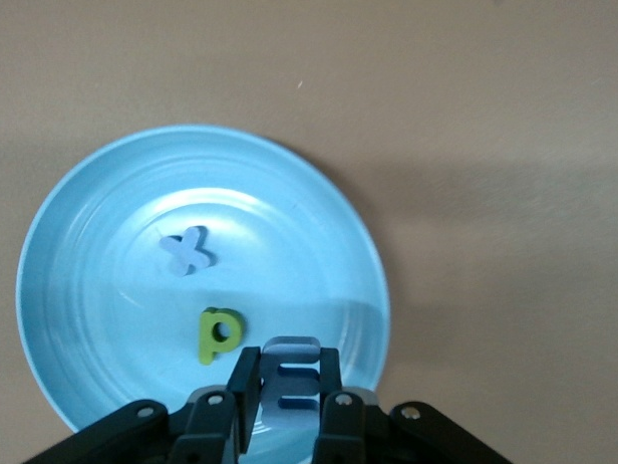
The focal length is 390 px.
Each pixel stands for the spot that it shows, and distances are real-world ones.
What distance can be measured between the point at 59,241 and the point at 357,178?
0.164 meters

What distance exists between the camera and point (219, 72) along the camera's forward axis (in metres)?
0.209

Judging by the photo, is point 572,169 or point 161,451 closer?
point 161,451

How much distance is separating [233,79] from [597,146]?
0.646ft

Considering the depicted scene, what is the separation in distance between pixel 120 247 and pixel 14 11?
137 mm

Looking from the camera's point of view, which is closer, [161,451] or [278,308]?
[161,451]

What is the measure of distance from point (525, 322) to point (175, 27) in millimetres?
252

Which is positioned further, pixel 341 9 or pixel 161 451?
pixel 341 9

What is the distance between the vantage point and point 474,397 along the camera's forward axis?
0.739 feet

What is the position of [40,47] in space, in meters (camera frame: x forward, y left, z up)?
(0.213, 0.146, 0.100)

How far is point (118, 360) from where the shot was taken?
0.745 feet

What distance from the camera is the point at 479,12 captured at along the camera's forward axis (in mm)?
198

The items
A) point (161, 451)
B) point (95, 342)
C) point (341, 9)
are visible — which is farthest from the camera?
point (95, 342)

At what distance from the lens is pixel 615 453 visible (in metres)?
0.225

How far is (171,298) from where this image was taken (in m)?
0.221

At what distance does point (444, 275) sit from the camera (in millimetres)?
217

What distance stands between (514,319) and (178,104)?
22.3 cm

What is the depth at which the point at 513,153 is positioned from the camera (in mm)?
206

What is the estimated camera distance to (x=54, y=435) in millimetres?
245

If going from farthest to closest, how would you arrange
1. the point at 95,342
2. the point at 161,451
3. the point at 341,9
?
the point at 95,342, the point at 341,9, the point at 161,451

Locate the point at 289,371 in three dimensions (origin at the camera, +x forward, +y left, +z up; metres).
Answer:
(0.149, 0.008, -0.054)

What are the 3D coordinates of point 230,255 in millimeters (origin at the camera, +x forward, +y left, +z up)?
(216, 44, -13)

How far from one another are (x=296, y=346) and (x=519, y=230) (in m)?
0.143
